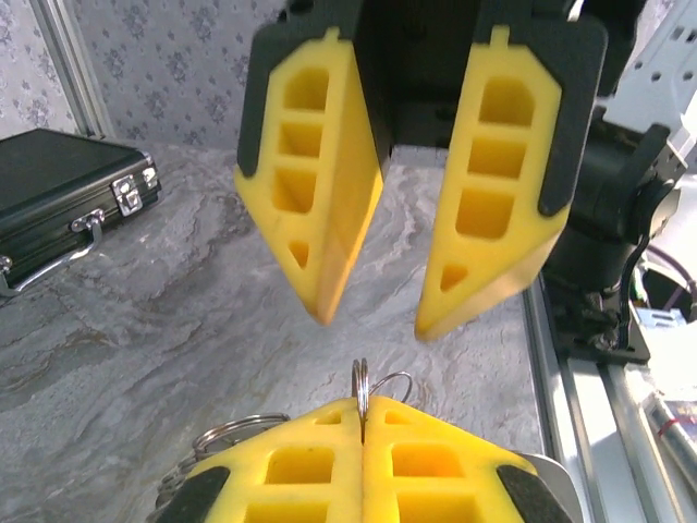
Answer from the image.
Distance the end effector must still advance to draw level with the black case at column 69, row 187?
[A] 13.1 inches [B] 6.7 inches [C] 3.5 inches [D] 1.8 inches
A
Which way is the black case, left or right of the gripper jaws?
[A] right [B] left
B
